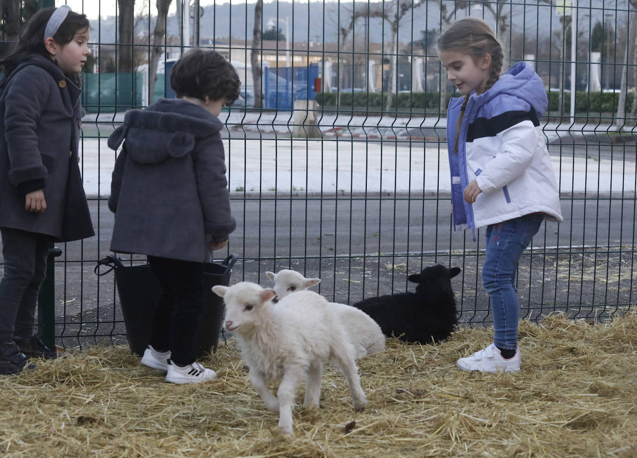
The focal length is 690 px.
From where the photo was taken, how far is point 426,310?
507 cm

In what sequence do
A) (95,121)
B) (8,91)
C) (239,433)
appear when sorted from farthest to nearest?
(95,121), (8,91), (239,433)

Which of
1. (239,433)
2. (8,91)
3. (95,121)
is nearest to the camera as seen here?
(239,433)

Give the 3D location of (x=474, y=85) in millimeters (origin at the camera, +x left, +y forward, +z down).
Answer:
(-948, 4211, -875)

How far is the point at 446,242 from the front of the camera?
10156mm

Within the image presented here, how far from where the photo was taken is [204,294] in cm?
424

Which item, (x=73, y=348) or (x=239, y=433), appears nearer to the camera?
(x=239, y=433)

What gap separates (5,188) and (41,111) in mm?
487

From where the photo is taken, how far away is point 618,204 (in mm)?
14930

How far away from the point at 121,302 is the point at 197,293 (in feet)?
2.17

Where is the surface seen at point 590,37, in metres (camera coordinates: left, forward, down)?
(-2.35, 5.97, -1.65)

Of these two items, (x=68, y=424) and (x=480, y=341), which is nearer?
(x=68, y=424)

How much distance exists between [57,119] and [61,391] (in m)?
1.56

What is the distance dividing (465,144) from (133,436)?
8.34 feet

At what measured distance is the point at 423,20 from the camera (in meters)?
7.57

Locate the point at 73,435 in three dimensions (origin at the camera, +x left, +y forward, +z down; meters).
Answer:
(1.13, 3.19, 0.95)

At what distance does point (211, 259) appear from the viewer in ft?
15.0

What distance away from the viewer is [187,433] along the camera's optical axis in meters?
3.23

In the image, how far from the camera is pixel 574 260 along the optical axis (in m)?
8.55

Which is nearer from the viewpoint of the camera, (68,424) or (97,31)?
(68,424)

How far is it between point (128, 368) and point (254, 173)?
569 inches

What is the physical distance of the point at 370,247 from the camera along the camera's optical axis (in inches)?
379

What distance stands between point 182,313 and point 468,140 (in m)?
2.02
